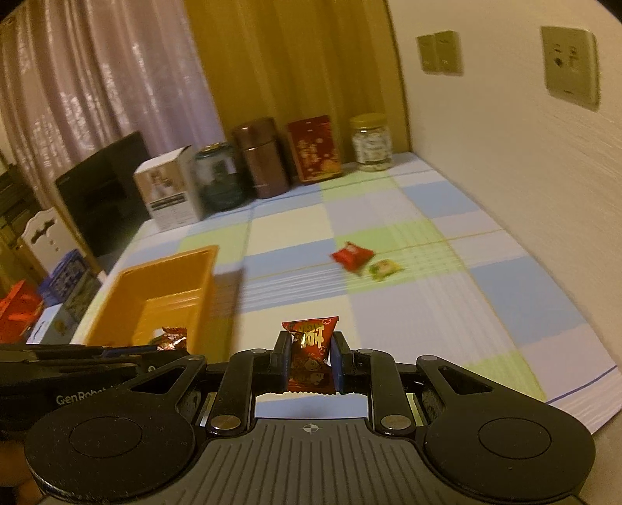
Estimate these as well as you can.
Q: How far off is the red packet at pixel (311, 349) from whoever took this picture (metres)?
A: 0.133 m
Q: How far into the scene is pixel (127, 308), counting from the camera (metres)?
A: 0.444 m
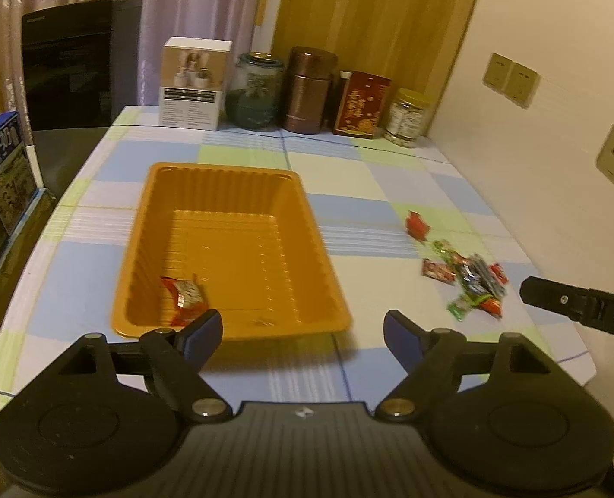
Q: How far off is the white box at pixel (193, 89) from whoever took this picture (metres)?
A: 0.570 m
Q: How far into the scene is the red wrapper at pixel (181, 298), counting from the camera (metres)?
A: 0.304 m
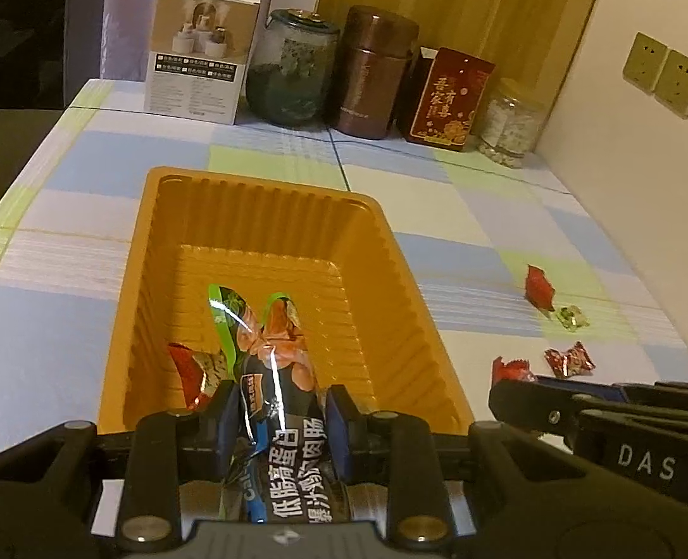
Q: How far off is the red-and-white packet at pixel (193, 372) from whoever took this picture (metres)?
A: 0.285 m
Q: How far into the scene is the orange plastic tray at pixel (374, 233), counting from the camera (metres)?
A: 0.421 m
